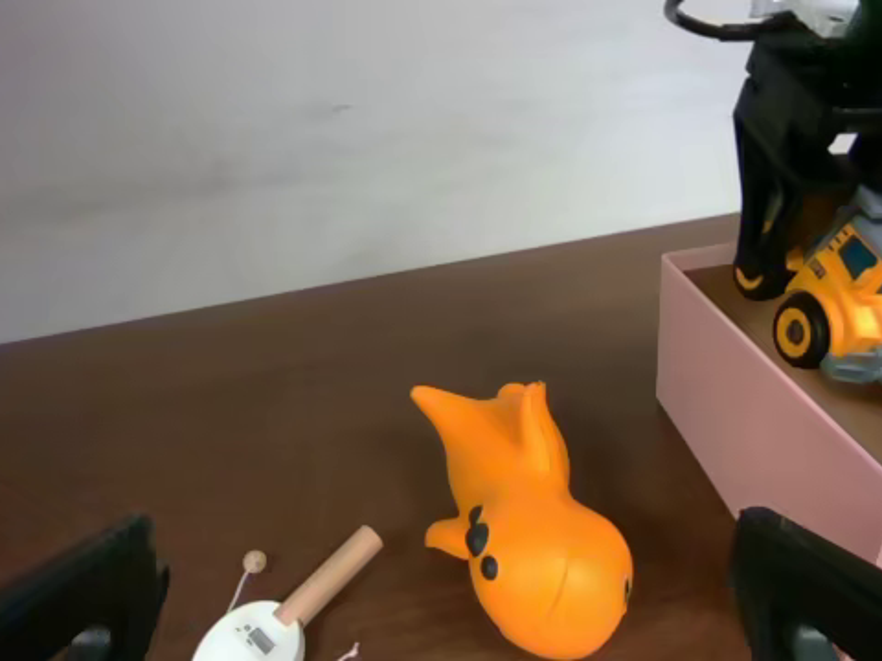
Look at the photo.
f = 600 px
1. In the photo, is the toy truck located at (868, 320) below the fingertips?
No
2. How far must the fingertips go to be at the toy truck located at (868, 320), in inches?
8.3 in
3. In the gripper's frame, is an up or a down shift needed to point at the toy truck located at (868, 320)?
Down
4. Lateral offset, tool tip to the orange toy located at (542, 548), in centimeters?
Right by 3.4 cm
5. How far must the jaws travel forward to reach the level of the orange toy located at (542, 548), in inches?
3.7 in
